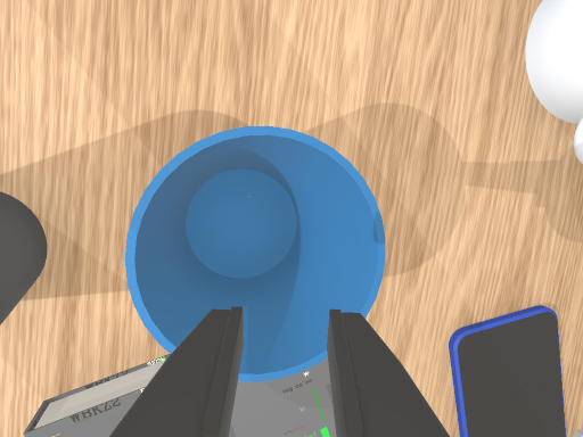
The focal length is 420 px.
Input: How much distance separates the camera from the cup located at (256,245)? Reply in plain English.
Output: I'd say 22.5 centimetres.
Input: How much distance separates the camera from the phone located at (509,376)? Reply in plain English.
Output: I'd say 26.7 centimetres.
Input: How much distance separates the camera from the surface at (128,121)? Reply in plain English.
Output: I'd say 20.7 centimetres.
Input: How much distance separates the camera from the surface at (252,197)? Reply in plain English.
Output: I'd say 22.1 centimetres.
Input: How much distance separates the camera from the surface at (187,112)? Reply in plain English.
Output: I'd say 21.2 centimetres.
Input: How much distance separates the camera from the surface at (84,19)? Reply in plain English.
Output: I'd say 19.7 centimetres.
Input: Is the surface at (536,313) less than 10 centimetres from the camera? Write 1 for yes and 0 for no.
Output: 0
